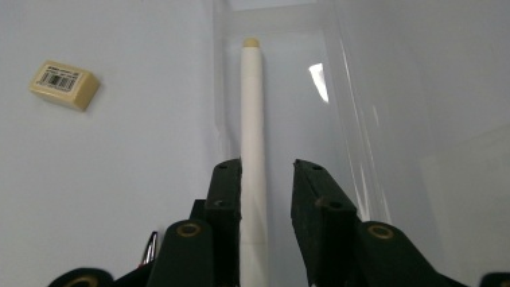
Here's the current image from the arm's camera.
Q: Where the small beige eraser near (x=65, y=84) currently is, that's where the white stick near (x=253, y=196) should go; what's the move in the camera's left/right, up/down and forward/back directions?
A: 4.3 in to the left, 2.5 in up, 1.1 in forward
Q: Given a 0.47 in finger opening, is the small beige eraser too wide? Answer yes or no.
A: yes
